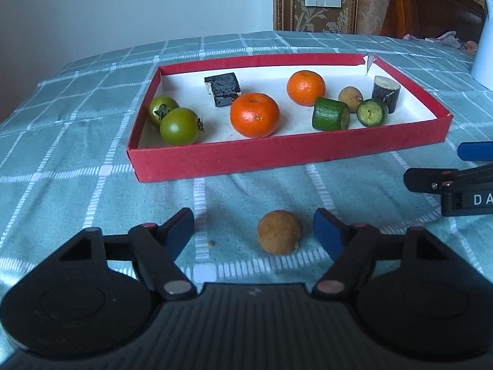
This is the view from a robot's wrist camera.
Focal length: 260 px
Question: If the robot turned its wrist camera as little as possible so that the wooden headboard at pixel column 424, row 6 just slipped out of view, would it turn right or left?
Answer: left

Question: In photo terms, if a rope tied to the wooden headboard at pixel column 424, row 6 is pulled leftwards, does the wooden headboard at pixel column 424, row 6 move toward the centre or away from the centre?
Answer: toward the centre

Question: Relative to the cloth at pixel column 57, row 169, is steering to the left a move toward or away from it?
Answer: toward

